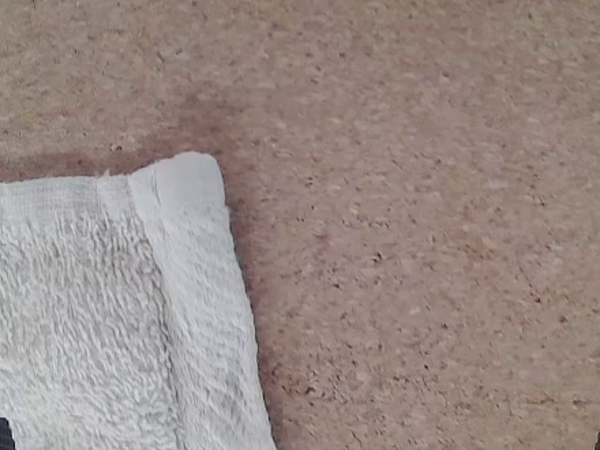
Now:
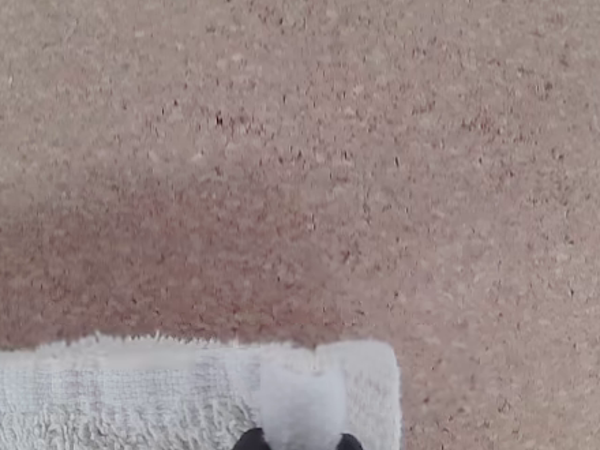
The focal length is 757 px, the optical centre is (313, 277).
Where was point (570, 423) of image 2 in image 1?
out of view
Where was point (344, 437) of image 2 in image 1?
on the gripper
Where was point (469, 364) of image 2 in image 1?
out of view
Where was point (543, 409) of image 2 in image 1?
out of view
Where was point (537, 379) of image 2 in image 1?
out of view
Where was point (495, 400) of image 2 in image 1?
out of view
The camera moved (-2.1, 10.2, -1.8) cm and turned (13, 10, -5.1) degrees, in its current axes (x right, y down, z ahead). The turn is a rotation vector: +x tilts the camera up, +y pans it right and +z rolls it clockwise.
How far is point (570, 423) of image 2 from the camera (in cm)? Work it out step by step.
Same point in image 1: out of view, so can't triangulate
Estimated depth ≈ 14.9 cm
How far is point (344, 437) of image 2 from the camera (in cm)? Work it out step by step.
Same point in image 1: it moves with the camera, so can't triangulate
Estimated depth ≈ 9.1 cm
